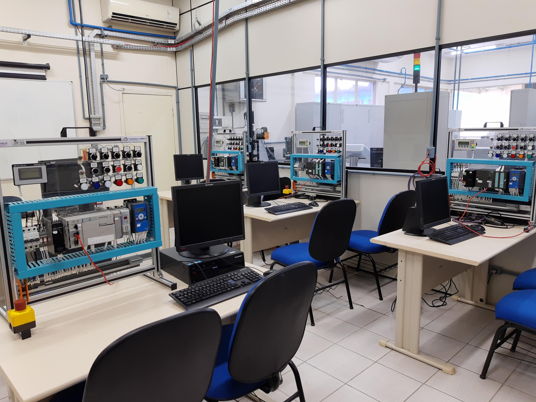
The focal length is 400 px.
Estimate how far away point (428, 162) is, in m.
3.430
